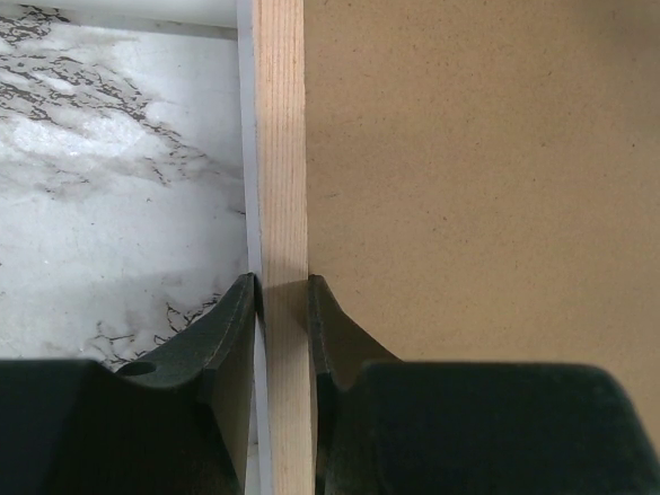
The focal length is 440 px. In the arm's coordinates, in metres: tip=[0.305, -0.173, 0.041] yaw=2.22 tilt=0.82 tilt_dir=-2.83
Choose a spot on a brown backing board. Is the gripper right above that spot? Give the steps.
Brown backing board: at (483, 88)
Where the gripper would land: (282, 285)
Offset right in the image ≈ 0.074 m
Offset up in the image ≈ 0.067 m
Image right, in the arm's axes = (cos(yaw), sin(yaw)) = (cos(2.22), sin(2.22)) = (-0.605, 0.797)
Image up, in the arm's axes = (-sin(yaw), cos(yaw)) = (-0.797, -0.605)
Move = offset right × image right + offset up × image up = 0.074 × (-0.605, 0.797) + 0.067 × (-0.797, -0.605) = (-0.098, 0.018) m
New position = tip + move = (0.305, -0.173) + (-0.098, 0.018) = (0.207, -0.155) m
Distance to move = √((-0.098)² + 0.018²) = 0.100 m
Lined up (within 0.02 m)? 0.100 ≥ 0.02, so no
